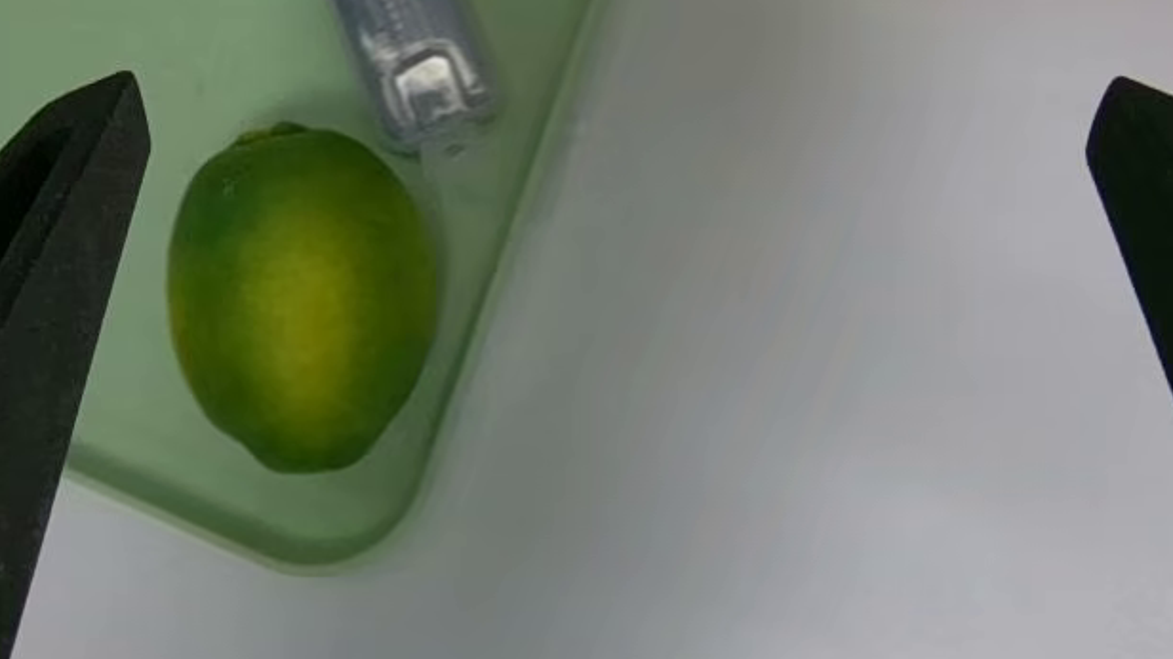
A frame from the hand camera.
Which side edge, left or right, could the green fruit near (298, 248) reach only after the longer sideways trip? Right
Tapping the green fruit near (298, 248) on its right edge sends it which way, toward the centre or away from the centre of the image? Away from the centre
